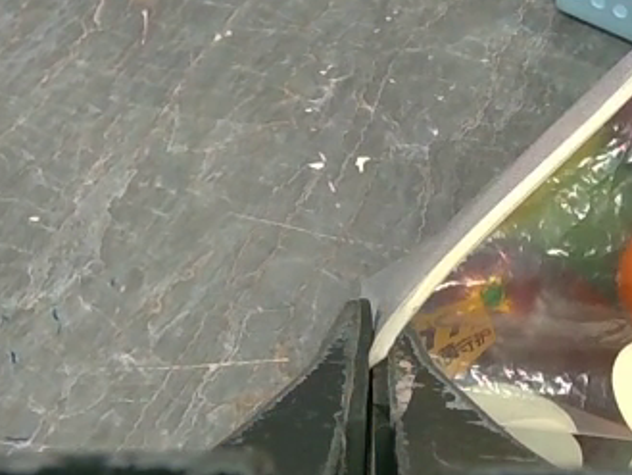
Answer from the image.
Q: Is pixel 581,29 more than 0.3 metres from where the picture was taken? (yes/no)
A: yes
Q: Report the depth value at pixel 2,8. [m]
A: 0.532 metres
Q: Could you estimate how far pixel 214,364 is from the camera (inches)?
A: 14.3 inches
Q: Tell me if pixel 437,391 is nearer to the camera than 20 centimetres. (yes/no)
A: yes
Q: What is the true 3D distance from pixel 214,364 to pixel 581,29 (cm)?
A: 29.8 centimetres
